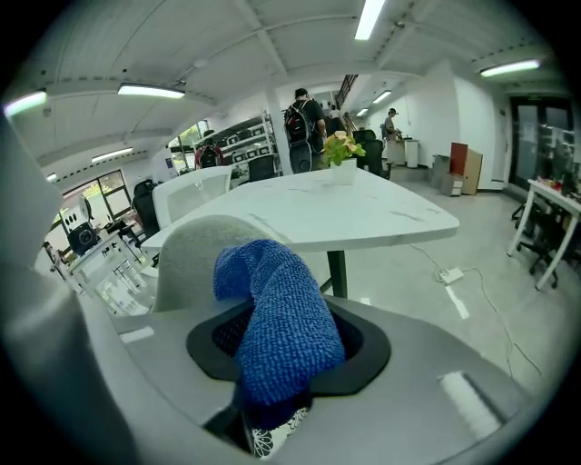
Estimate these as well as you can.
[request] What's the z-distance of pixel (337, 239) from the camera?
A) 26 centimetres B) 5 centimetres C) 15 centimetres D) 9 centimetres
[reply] C) 15 centimetres
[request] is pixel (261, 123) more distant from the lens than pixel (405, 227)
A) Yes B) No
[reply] A) Yes
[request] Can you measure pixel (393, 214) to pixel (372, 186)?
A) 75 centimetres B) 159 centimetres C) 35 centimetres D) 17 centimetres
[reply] D) 17 centimetres
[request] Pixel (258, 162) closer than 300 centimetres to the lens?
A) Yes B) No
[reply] A) Yes
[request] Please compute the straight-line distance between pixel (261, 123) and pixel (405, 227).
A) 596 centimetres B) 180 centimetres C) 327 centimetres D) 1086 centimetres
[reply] C) 327 centimetres
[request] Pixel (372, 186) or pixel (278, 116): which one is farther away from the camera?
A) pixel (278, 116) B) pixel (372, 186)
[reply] A) pixel (278, 116)
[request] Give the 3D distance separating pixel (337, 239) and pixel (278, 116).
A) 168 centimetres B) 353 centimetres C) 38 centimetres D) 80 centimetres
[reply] B) 353 centimetres
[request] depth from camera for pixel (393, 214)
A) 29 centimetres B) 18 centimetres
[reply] B) 18 centimetres
